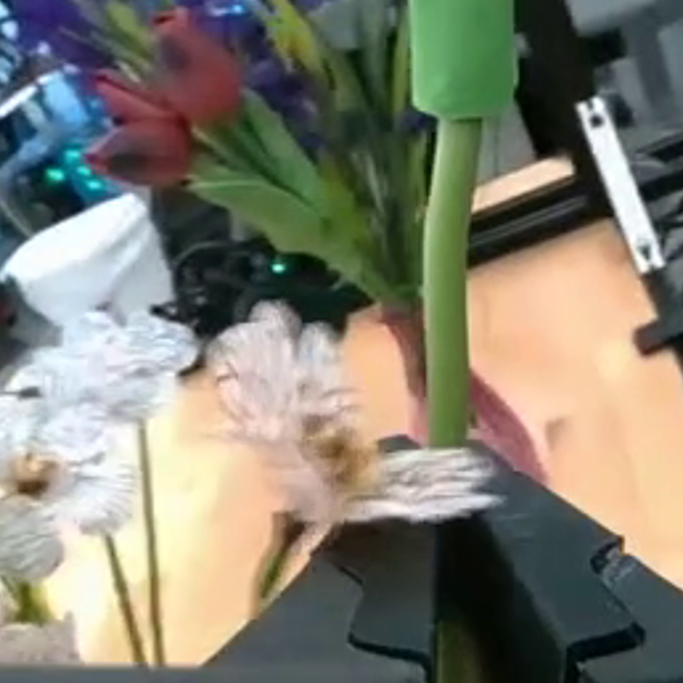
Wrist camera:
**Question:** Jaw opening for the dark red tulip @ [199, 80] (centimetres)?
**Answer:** Something like 4.6 cm.

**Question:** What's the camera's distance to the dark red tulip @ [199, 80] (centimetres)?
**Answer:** Roughly 37.5 cm from the viewpoint.

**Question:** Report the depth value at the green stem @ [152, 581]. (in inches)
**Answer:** It's 23.8 in away.

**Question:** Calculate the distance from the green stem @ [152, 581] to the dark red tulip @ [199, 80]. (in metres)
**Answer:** That's roughly 0.371 m.

